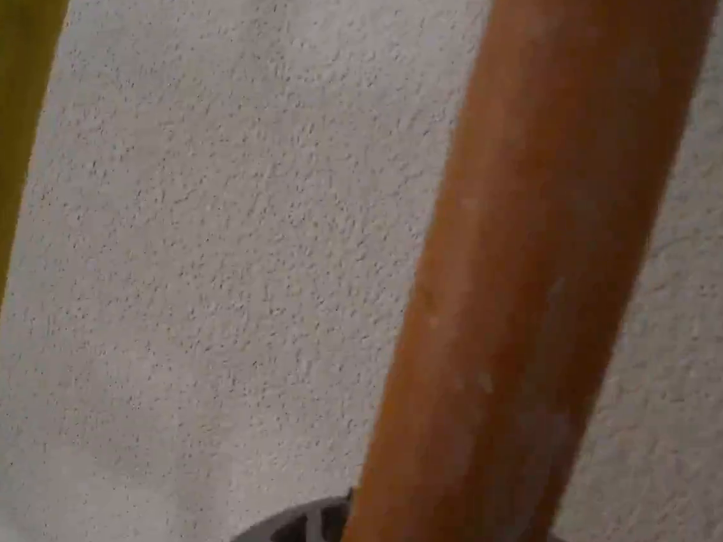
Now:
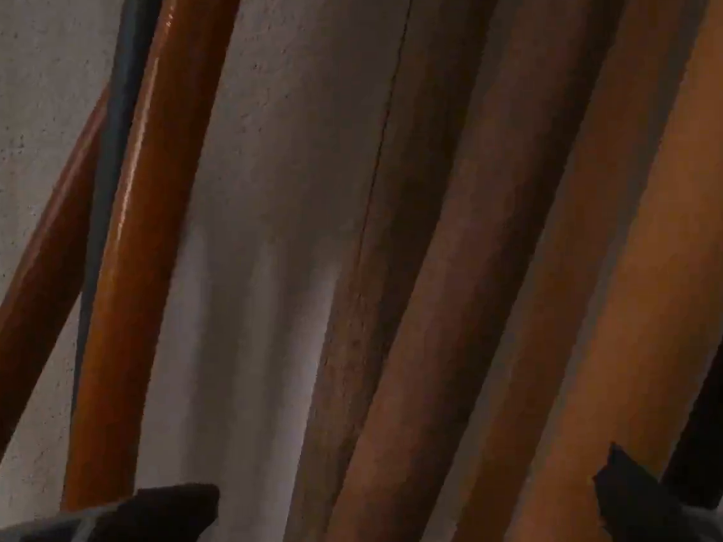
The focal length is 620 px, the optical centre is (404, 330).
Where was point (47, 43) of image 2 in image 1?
[590, 472]
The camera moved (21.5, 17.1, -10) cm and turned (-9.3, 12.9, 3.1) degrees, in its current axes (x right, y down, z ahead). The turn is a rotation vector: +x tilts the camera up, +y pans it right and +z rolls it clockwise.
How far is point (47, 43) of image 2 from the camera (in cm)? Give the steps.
Match in image 1: (590, 472)
Lens distortion: too large to triangulate
Depth ≈ 32.1 cm
